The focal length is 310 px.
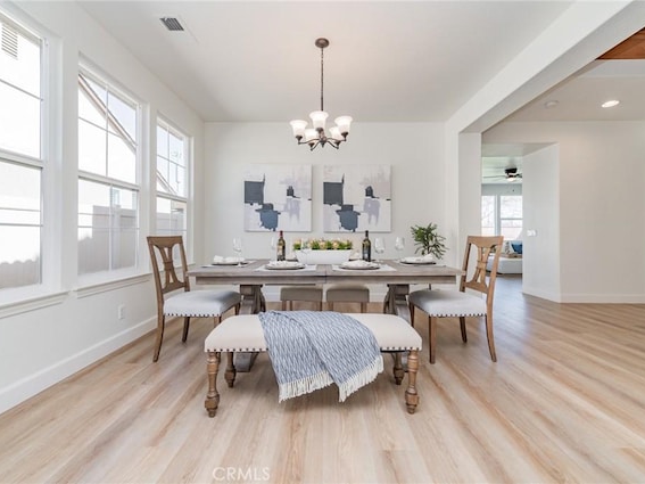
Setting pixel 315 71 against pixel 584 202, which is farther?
pixel 584 202

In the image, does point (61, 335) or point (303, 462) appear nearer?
point (303, 462)

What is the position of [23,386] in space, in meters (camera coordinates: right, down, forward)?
(-1.73, 0.83, 1.80)

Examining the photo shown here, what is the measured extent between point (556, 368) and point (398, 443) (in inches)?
62.1

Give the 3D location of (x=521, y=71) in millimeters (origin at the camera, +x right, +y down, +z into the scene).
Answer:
(1777, -1522, 2770)

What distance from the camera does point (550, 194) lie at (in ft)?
15.4

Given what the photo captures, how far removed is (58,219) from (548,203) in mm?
5841

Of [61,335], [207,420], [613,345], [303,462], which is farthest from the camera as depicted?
[613,345]

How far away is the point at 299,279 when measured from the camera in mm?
2119

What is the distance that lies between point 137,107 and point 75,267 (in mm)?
1739

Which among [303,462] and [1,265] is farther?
[1,265]

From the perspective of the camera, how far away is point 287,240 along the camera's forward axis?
4595 mm

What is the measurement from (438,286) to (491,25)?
10.5 ft

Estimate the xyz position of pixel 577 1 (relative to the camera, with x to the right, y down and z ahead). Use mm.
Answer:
(1734, -1633, 2112)

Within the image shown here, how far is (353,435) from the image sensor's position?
1.49 meters

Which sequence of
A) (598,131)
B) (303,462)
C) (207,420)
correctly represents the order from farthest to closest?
(598,131) > (207,420) > (303,462)

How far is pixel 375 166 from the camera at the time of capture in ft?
14.9

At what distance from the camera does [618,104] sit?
12.5 ft

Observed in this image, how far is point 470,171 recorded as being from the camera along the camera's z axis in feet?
13.9

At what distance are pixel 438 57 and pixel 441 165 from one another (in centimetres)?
194

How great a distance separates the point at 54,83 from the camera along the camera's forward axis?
209 cm

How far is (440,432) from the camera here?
1.52m

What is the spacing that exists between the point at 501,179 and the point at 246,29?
868cm
